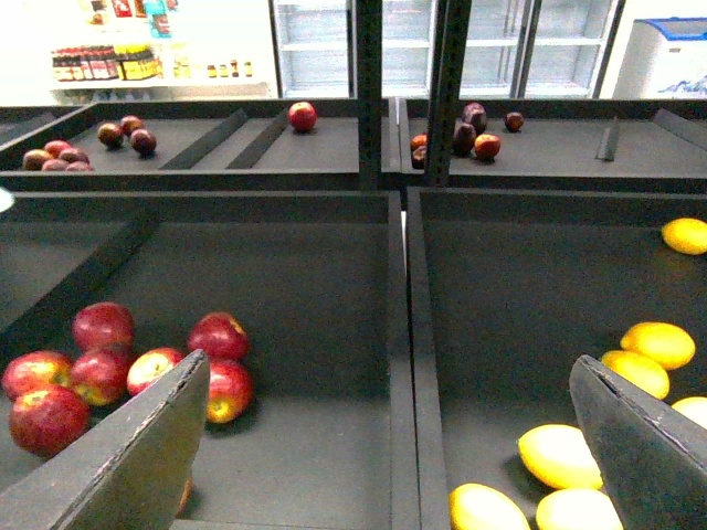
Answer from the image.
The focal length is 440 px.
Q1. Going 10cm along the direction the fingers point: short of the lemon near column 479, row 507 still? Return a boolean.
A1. true

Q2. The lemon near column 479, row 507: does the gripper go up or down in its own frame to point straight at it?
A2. down

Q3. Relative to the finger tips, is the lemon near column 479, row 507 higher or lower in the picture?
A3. lower

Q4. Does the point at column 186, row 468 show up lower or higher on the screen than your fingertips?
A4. lower

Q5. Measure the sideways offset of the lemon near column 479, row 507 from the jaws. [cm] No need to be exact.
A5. right by 11

